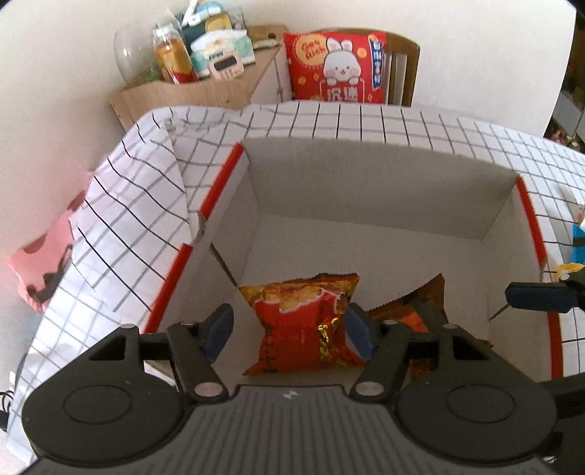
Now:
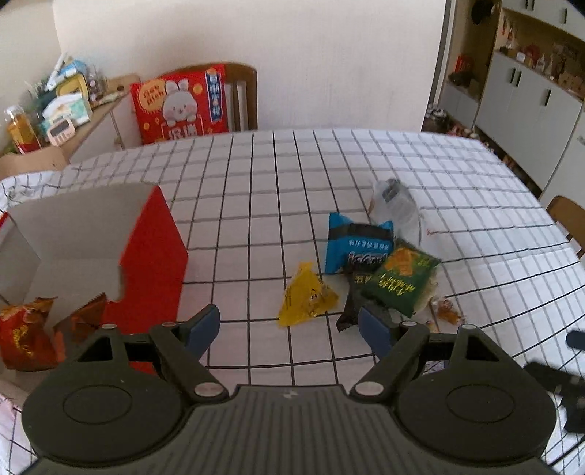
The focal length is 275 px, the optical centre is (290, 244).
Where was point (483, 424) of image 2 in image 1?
on the gripper
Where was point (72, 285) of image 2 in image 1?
[348, 254]
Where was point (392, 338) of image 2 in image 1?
on the gripper
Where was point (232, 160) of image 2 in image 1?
[473, 145]
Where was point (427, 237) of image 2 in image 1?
out of view
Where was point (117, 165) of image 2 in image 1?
[337, 117]
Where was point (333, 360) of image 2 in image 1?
[579, 338]
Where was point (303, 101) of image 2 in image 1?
[452, 85]
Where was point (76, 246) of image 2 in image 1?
[357, 207]
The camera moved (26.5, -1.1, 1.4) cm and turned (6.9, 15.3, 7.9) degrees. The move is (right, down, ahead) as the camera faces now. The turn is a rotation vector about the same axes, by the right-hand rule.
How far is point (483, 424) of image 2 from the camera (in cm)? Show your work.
In image 1: it moves with the camera, so can't triangulate
Depth: about 3.8 cm
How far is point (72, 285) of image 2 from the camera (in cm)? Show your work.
In image 1: (348, 254)
Lens distortion: too large to triangulate
Depth: about 26.3 cm
